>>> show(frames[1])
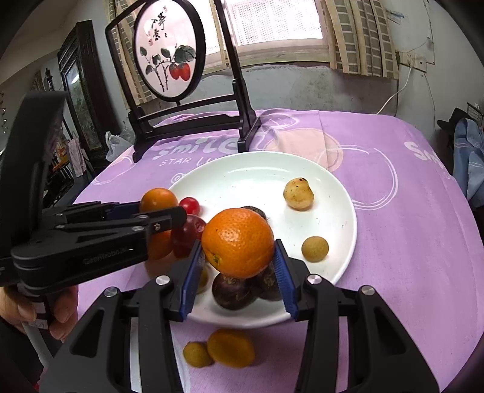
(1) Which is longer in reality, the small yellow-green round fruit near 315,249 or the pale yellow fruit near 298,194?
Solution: the pale yellow fruit
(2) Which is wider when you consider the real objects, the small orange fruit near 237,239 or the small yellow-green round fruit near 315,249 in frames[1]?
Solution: the small orange fruit
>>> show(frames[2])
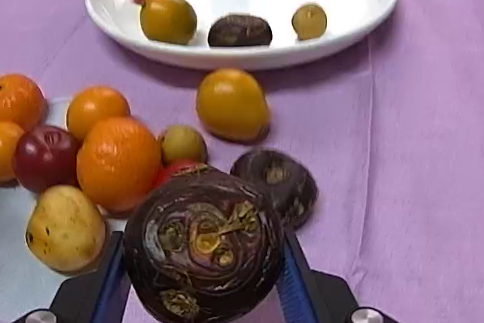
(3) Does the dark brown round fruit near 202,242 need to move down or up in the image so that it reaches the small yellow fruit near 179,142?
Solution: up
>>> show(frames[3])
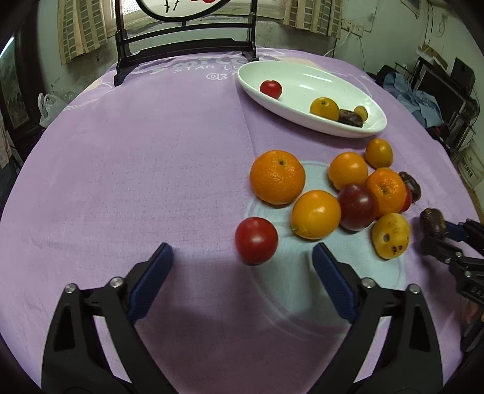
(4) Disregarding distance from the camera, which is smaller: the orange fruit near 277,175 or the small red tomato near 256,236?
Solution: the small red tomato
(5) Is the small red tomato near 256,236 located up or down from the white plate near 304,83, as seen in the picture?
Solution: down
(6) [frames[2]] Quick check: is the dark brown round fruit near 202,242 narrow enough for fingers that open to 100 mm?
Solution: yes
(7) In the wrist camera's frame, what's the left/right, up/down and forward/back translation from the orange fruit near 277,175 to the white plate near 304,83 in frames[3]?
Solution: 98 mm right, then 200 mm up, then 173 mm forward
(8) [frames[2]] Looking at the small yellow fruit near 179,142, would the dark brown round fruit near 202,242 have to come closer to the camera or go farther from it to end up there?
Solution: farther
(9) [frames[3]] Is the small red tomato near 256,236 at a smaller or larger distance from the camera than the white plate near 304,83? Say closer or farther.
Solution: closer
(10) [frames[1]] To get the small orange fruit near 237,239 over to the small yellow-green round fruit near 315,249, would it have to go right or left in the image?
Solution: right
